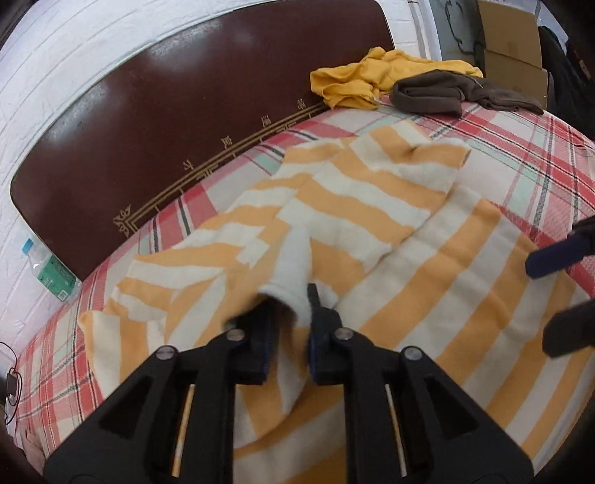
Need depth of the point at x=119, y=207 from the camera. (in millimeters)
Estimated at 303 millimeters.

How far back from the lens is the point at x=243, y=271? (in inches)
Roughly 6.9 inches from the viewpoint.

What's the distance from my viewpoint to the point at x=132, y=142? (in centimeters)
I'd say 26.8 centimeters.

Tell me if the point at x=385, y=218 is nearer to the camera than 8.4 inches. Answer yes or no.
Yes.

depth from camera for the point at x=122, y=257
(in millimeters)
Estimated at 278 millimeters.

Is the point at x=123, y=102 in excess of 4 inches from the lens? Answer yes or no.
Yes.

